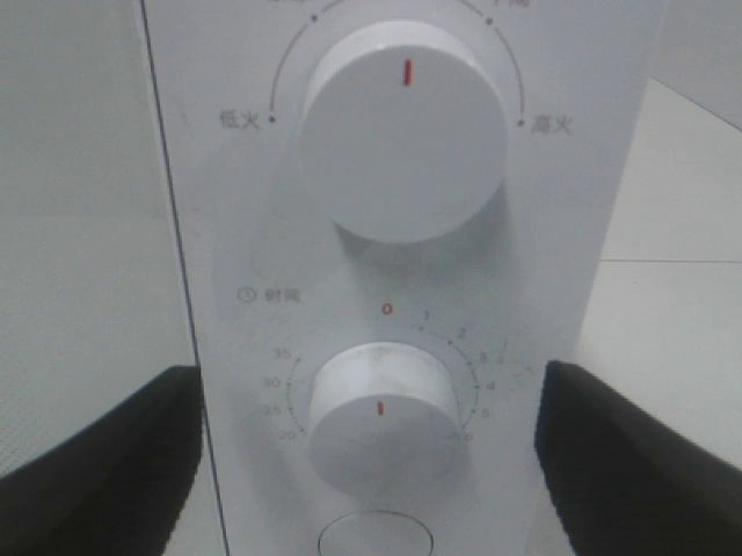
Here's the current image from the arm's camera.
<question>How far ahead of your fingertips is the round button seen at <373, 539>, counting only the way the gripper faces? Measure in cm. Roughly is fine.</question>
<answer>It's 3 cm.</answer>
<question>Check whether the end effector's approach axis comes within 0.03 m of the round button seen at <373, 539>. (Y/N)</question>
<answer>N</answer>
